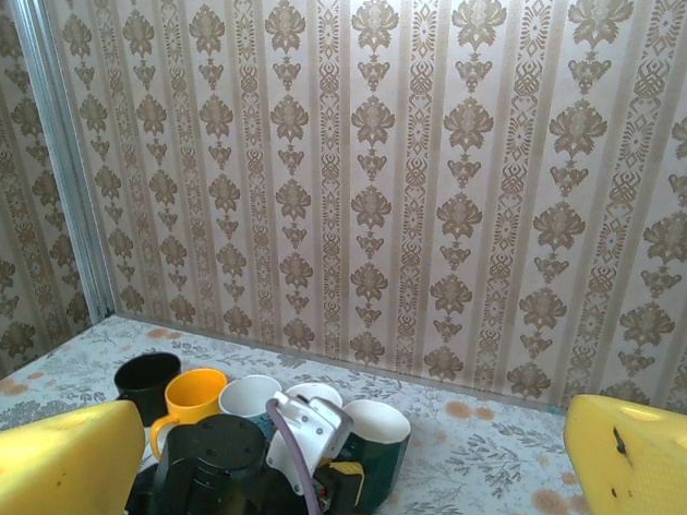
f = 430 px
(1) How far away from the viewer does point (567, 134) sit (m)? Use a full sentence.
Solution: In this image, the depth of point (567, 134) is roughly 0.562 meters.
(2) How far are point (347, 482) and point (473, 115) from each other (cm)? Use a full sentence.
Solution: In the real scene, point (347, 482) and point (473, 115) are separated by 49.0 centimeters, point to point.
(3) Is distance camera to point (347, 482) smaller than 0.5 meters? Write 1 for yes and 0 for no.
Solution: 1
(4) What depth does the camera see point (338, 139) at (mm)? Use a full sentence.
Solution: The estimated depth of point (338, 139) from the camera is 676 millimeters.
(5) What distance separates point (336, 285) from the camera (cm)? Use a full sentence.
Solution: Looking through the camera, point (336, 285) is about 77.3 centimeters away.
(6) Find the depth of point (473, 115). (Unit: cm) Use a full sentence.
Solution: The depth of point (473, 115) is 59.4 centimeters.
